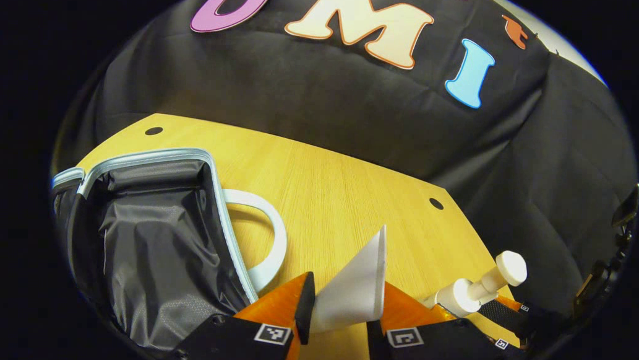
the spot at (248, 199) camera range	24.3 cm
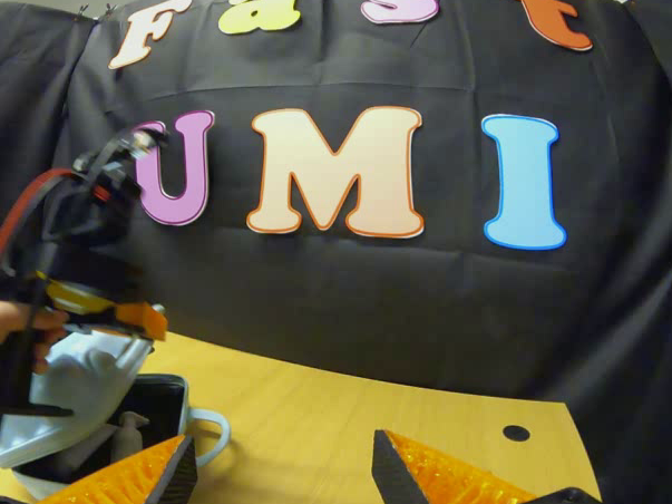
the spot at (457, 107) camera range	68.5 cm
